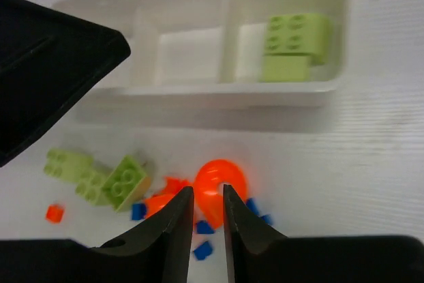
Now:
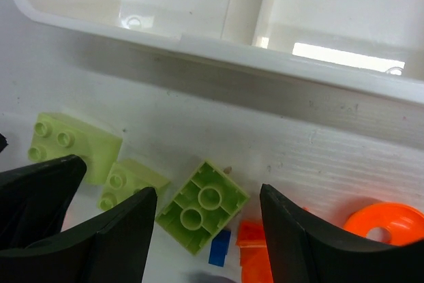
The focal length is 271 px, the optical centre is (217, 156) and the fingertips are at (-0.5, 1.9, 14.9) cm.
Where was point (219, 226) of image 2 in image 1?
[130, 192]
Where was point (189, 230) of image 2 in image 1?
[114, 197]
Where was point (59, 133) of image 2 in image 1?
[57, 156]
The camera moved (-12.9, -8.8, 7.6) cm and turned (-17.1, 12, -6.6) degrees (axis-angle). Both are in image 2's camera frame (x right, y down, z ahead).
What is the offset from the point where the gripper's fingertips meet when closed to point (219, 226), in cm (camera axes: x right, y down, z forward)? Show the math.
Match in image 1: (130, 192)
Lens distortion: small
Corrected for the turn = (130, 192) rotated by (17.1, -12, 6.6) degrees = (61, 95)
Disparity in x = 61 − 219 = -158 px
Pixels from centre = 61 − 217 = -156 px
Depth = (focal length × move right − pixels from centre × move ahead) / disparity = (271 × (-12.9) − (-156) × 7.6) / (-158) = (-3495.9 − (-1185.6)) / (-158) = -2310.3 / (-158) = 14.6 cm
Right of the camera = (x − centre x) × depth / focal length = (219 − 217) × 14.6 / 271 = 0.1 cm
Down from the camera = (y − centre y) × depth / focal length = (226 − 156) × 14.6 / 271 = 3.8 cm
Offset = (right, down, depth) − fingertips = (0.1, 3.8, 14.6) − (-0.5, 1.9, 14.9) = (0.6, 1.9, -0.3) cm
If I closed now, would that point be between the fingertips? yes
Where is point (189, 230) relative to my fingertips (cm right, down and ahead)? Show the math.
Match in image 1: (114, 197)
Lens distortion: small
Corrected for the turn = (114, 197) rotated by (17.1, -12, 6.6) degrees = (41, 98)
Disparity in x = 41 − 189 = -148 px
Pixels from centre = 41 − 217 = -176 px
Depth = (focal length × move right − pixels from centre × move ahead) / disparity = (271 × (-12.9) − (-176) × 7.6) / (-148) = (-3495.9 − (-1337.6)) / (-148) = -2158.3 / (-148) = 14.6 cm
Right of the camera = (x − centre x) × depth / focal length = (189 − 217) × 14.6 / 271 = -1.5 cm
Down from the camera = (y − centre y) × depth / focal length = (230 − 156) × 14.6 / 271 = 4.0 cm
Offset = (right, down, depth) − fingertips = (-1.5, 4.0, 14.6) − (-0.5, 1.9, 14.9) = (-1.0, 2.1, -0.3) cm
If I closed now, would that point be between the fingertips? maybe
